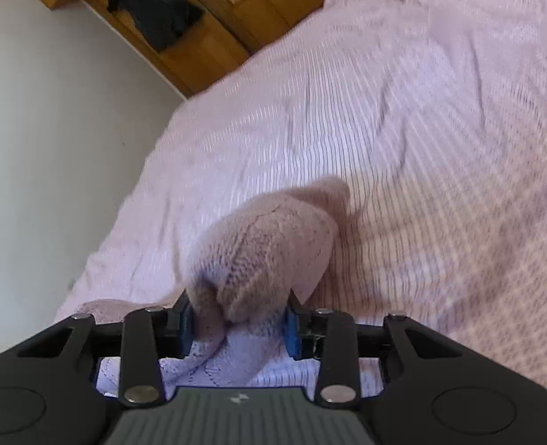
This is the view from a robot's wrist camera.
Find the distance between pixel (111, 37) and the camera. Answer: It's 309 centimeters away.
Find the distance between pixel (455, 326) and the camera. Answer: It's 21 centimeters away.
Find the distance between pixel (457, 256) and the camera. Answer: It's 24 centimeters away.
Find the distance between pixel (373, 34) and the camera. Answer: It's 71 centimeters away.
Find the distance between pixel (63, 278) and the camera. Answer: It's 176 centimeters away.
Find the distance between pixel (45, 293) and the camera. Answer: It's 162 centimeters away.
